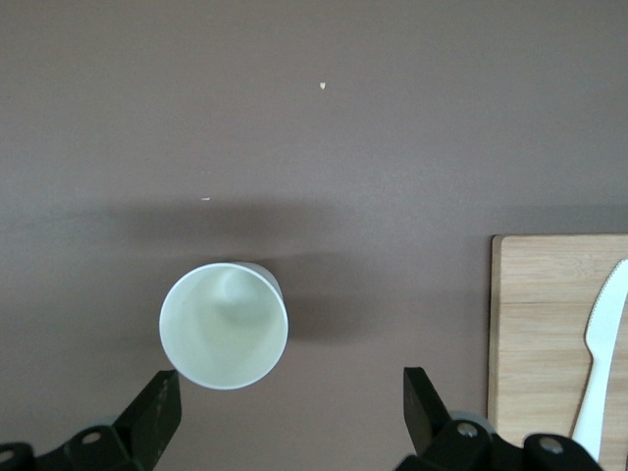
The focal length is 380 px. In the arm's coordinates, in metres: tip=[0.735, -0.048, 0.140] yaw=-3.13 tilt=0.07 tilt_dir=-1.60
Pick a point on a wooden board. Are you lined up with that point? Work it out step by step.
Wooden board: pixel (548, 277)
Where the gripper would land: (300, 304)
Error right in the image ≈ 0.190 m
Error up in the image ≈ 0.020 m
Image right, in the arm's axes = (cos(yaw), sin(yaw)) = (cos(-3.13), sin(-3.13)) = (-1.000, -0.012)
Image up, in the arm's axes = (-sin(yaw), cos(yaw)) = (0.012, -1.000)
Move = error right × image right + error up × image up = 0.190 × (-1.000, -0.012) + 0.020 × (0.012, -1.000) = (-0.190, -0.022) m
New position = tip + move = (0.735, -0.048) + (-0.190, -0.022) = (0.545, -0.070) m
Distance to move = √((-0.190)² + (-0.022)²) = 0.191 m
Lined up (within 0.02 m)? 0.191 ≥ 0.02, so no
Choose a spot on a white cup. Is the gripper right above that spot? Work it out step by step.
White cup: pixel (223, 319)
Where the gripper would land: (300, 304)
Error right in the image ≈ -0.062 m
Error up in the image ≈ -0.010 m
Image right, in the arm's axes = (cos(yaw), sin(yaw)) = (cos(-3.13), sin(-3.13)) = (-1.000, -0.012)
Image up, in the arm's axes = (-sin(yaw), cos(yaw)) = (0.012, -1.000)
Move = error right × image right + error up × image up = -0.062 × (-1.000, -0.012) + (-0.010) × (0.012, -1.000) = (0.062, 0.011) m
New position = tip + move = (0.735, -0.048) + (0.062, 0.011) = (0.797, -0.037) m
Distance to move = √(0.062² + 0.011²) = 0.063 m
Lined up (within 0.02 m)? 0.063 ≥ 0.02, so no
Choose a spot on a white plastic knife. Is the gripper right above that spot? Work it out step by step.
White plastic knife: pixel (601, 338)
Where the gripper would land: (300, 304)
Error right in the image ≈ 0.232 m
Error up in the image ≈ -0.029 m
Image right, in the arm's axes = (cos(yaw), sin(yaw)) = (cos(-3.13), sin(-3.13)) = (-1.000, -0.012)
Image up, in the arm's axes = (-sin(yaw), cos(yaw)) = (0.012, -1.000)
Move = error right × image right + error up × image up = 0.232 × (-1.000, -0.012) + (-0.029) × (0.012, -1.000) = (-0.232, 0.026) m
New position = tip + move = (0.735, -0.048) + (-0.232, 0.026) = (0.503, -0.022) m
Distance to move = √((-0.232)² + 0.026²) = 0.233 m
Lined up (within 0.02 m)? 0.233 ≥ 0.02, so no
